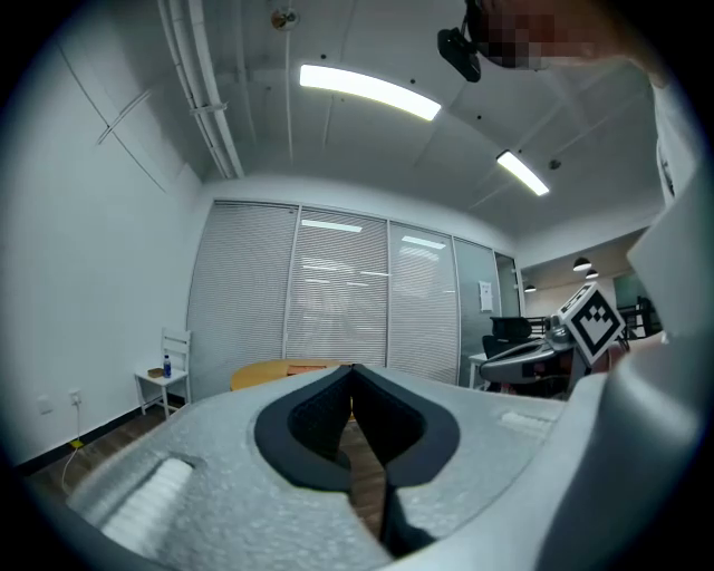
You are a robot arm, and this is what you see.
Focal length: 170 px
(1) From where this photo was taken, how far away is the spot at pixel (x=386, y=161)?
Solution: About 2.38m
(2) At what distance from the camera does the spot at pixel (x=491, y=293) appear?
Solution: About 2.44m
(3) Please compare the spot at pixel (x=471, y=201) and the spot at pixel (x=377, y=139) and say which is nearer to the camera.
Solution: The spot at pixel (x=377, y=139)
(4) Identify whichever of the spot at pixel (x=442, y=356) and the spot at pixel (x=497, y=271) lies farther from the camera.
Solution: The spot at pixel (x=497, y=271)
(5) What is the depth value of the spot at pixel (x=311, y=334)?
Solution: About 1.66m
(6) Distance from the spot at pixel (x=377, y=139) to the spot at pixel (x=311, y=334)?
Solution: About 2.90m
(7) If you measured straight from the spot at pixel (x=491, y=293) to the spot at pixel (x=442, y=356) with a ruler, what would you get?
Solution: About 1.49m
(8) Straight-line distance, the spot at pixel (x=471, y=201) to the spot at pixel (x=386, y=161)?
Solution: About 1.87m
